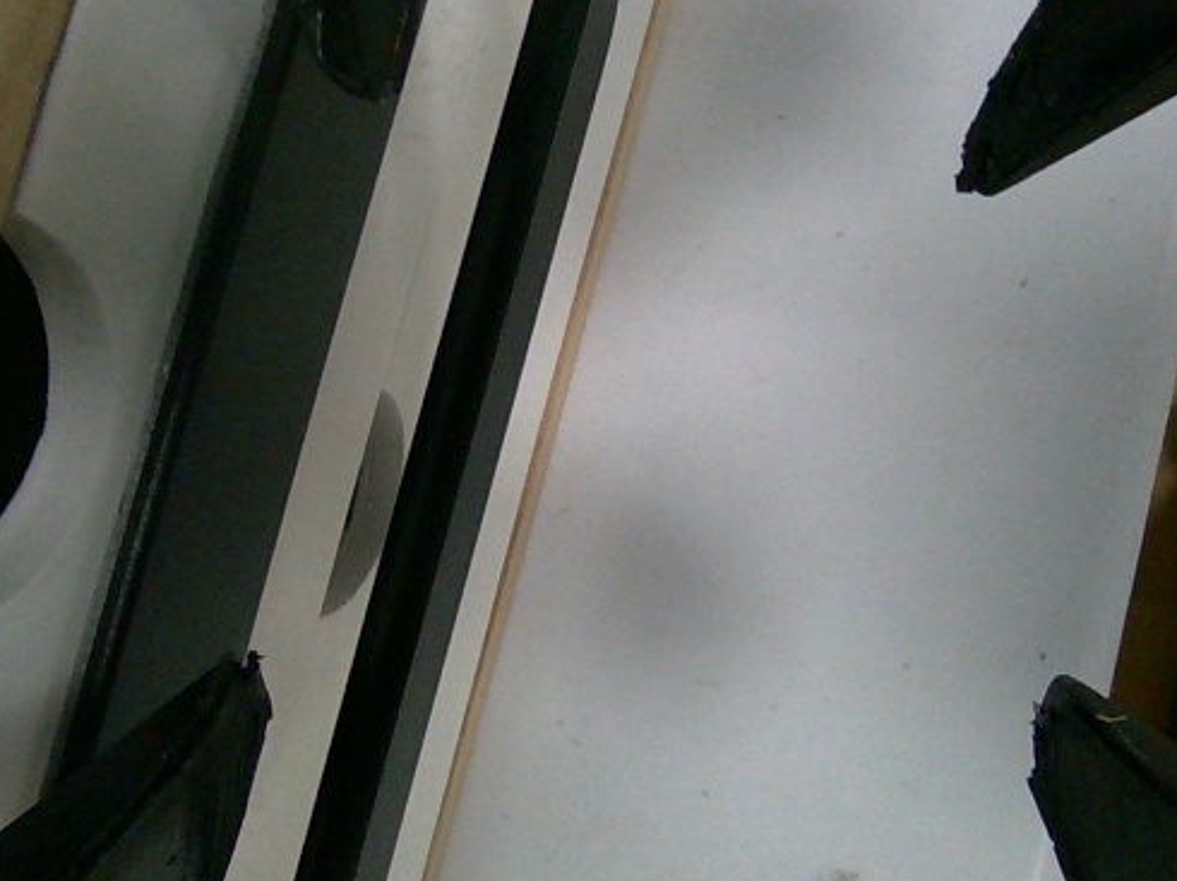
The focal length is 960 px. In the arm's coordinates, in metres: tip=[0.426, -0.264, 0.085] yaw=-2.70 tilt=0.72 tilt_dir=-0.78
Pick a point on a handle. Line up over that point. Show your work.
Handle: at (476, 428)
Going straight down, the gripper lands at: (744, 631)
Error right in the picture ≈ -0.018 m
Error up in the picture ≈ 0.026 m
Picture right, in the arm's axes = (cos(yaw), sin(yaw)) = (cos(-2.70), sin(-2.70)) = (-0.904, -0.427)
Picture up, in the arm's axes = (-sin(yaw), cos(yaw)) = (0.427, -0.904)
Move = error right × picture right + error up × picture up = -0.018 × (-0.904, -0.427) + 0.026 × (0.427, -0.904) = (0.027, -0.016) m
New position = tip + move = (0.426, -0.264) + (0.027, -0.016) = (0.453, -0.280) m
Distance to move = √(0.027² + (-0.016)²) = 0.031 m
Already lined up (within 0.02 m)? 0.031 ≥ 0.02, so no
